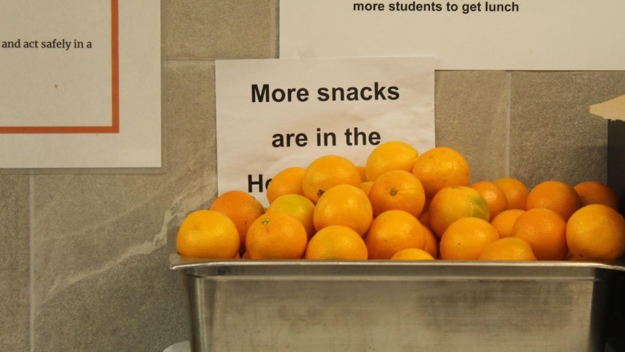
Operator: What width must the gripper clear to close on the tangerine near <208, 235>? Reply in plain English.
Robot: Just about 6.8 cm.
Operator: Not the pixel distance, the real one: how far is the orange fruit near <336, 244> from the tangerine near <208, 235>? Reply in plain English.
Robot: approx 14.7 cm
